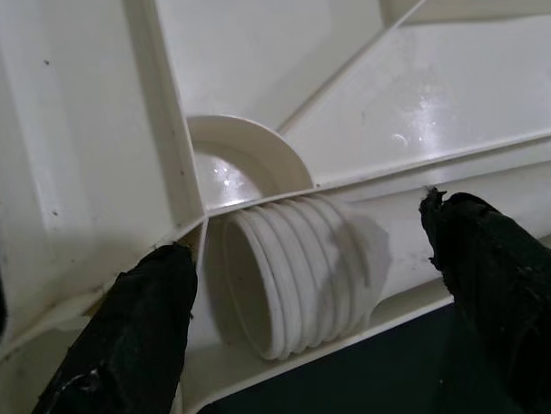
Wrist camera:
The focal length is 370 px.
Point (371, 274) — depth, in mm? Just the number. 113
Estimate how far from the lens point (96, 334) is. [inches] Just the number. 2.5
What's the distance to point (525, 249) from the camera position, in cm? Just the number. 7.0
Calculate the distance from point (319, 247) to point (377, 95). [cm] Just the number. 9.3
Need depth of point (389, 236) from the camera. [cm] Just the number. 12.0
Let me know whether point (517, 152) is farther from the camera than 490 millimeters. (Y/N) N
